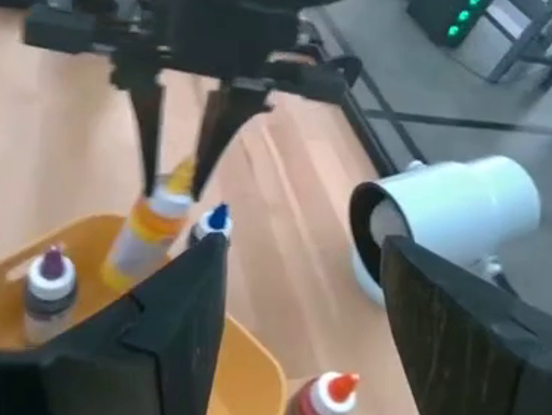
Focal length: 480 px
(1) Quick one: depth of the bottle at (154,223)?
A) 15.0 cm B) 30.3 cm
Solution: B
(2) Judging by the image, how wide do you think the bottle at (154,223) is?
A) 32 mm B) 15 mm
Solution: A
